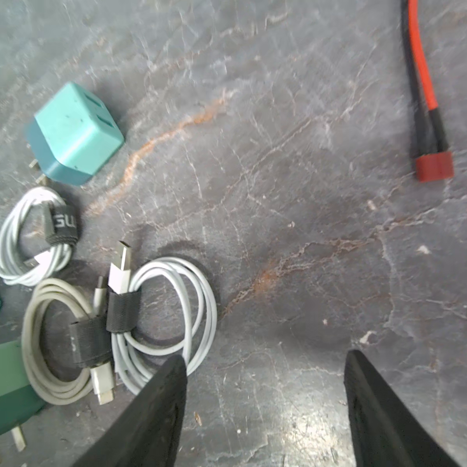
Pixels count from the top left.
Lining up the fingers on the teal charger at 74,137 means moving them 11cm left and 6cm up.
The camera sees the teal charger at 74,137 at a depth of 15cm.
